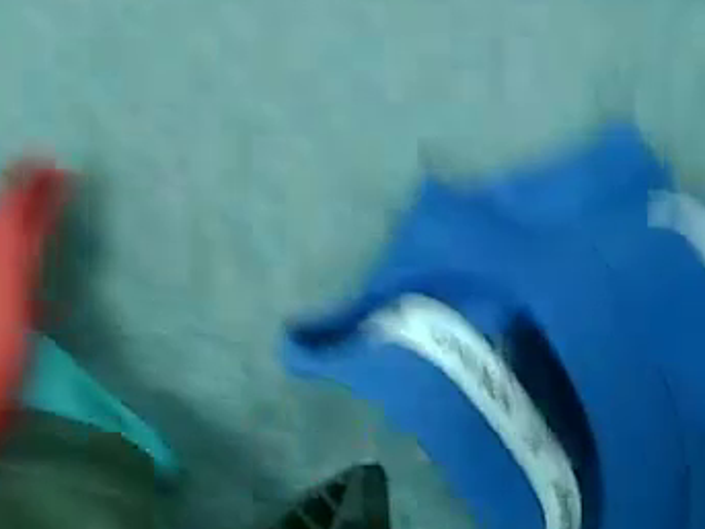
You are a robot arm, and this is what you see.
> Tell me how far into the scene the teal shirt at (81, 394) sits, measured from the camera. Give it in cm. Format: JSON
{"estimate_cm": 22.9}
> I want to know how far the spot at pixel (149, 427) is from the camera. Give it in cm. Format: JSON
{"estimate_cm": 24.9}
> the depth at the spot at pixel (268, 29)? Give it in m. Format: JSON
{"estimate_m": 0.293}
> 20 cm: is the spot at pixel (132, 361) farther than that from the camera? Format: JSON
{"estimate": true}
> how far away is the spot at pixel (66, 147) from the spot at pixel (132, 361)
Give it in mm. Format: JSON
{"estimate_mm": 66}
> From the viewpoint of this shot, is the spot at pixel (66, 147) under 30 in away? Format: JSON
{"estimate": true}
